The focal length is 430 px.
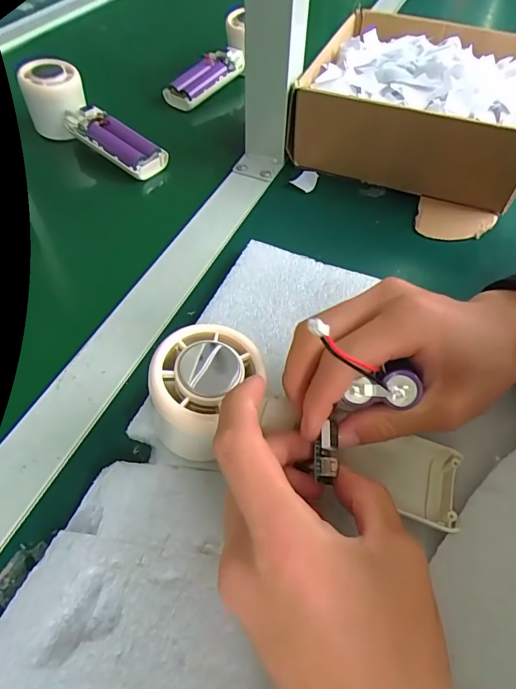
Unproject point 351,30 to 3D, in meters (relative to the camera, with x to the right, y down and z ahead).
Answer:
(0.100, -0.332, 0.457)

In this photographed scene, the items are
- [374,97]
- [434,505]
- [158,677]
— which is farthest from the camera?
[374,97]

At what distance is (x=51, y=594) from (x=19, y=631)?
0.02m

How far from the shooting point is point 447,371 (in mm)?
191

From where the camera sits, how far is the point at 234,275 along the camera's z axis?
0.32m

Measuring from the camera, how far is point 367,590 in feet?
0.46

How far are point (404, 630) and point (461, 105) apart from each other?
382 millimetres

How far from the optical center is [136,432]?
248 mm

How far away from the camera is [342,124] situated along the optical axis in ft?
1.20

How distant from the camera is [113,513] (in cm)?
21.8

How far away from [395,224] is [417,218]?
0.02 metres

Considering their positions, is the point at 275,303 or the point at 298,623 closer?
the point at 298,623

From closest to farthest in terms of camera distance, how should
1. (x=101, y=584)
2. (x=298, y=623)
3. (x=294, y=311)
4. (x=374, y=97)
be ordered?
(x=298, y=623) → (x=101, y=584) → (x=294, y=311) → (x=374, y=97)

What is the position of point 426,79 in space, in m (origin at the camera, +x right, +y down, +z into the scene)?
(0.144, -0.226, 0.369)

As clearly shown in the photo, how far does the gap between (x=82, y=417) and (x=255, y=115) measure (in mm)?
307

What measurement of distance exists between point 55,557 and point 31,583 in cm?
1.3

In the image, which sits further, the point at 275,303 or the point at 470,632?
the point at 275,303

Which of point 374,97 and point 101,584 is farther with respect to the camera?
point 374,97

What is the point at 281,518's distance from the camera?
0.457 ft

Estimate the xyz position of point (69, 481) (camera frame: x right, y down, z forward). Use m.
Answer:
(-0.104, 0.075, 0.238)

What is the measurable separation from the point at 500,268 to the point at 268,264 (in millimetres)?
196

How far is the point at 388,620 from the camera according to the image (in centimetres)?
13.5

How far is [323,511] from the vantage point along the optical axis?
20.1 cm
